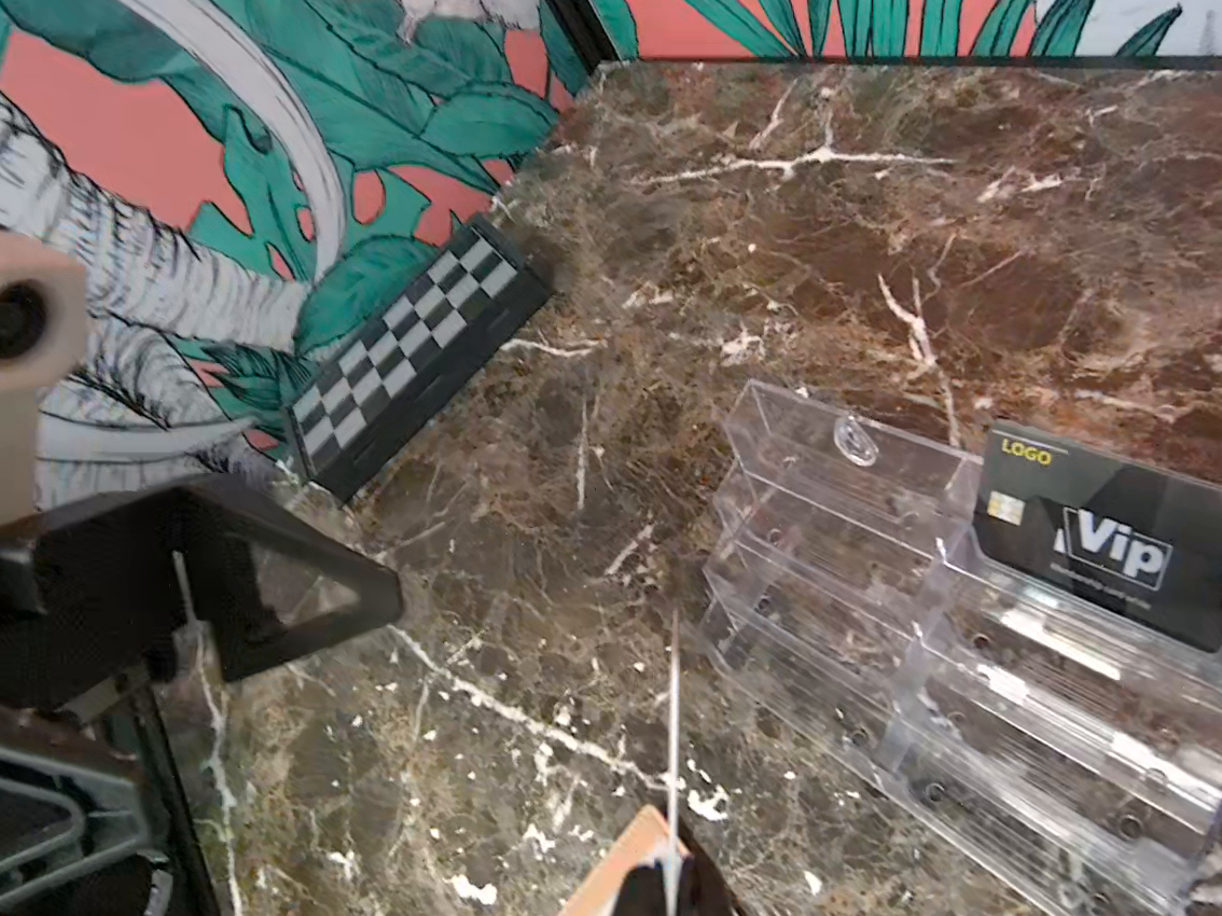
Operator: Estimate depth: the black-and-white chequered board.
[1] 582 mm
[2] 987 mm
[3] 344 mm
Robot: [1]
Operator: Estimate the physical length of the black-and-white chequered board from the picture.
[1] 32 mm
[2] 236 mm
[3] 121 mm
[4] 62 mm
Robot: [2]
